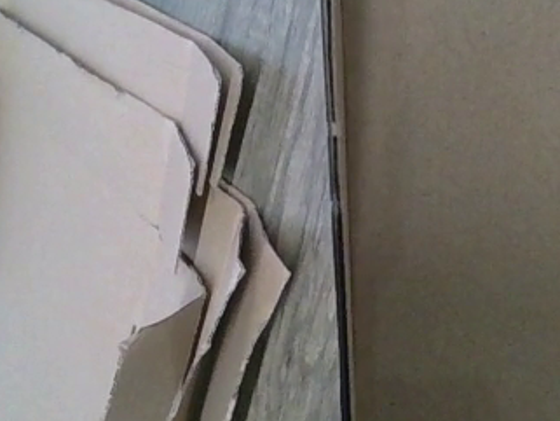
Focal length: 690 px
What distance is the spot at pixel (288,243) from the camera at (centimetres)? A rough figure will do.
30 centimetres
How far apart are the spot at pixel (157,304) and the spot at pixel (288,243) in real space, point to point (centimetres)? A rough figure will do.
10 centimetres
Is the camera more than 9 centimetres away from the spot at pixel (513,110)? Write 1 for yes and 0 for no.
1
Could you figure out which of the spot at pixel (107,105) and the spot at pixel (506,168) is farther away?
The spot at pixel (107,105)
From the camera's point of view, which is nearer: the spot at pixel (74,362) or the spot at pixel (157,304)?
The spot at pixel (157,304)
Depth estimate for the spot at pixel (163,191), please. (in centimetres) A rough figure will do.
36 centimetres
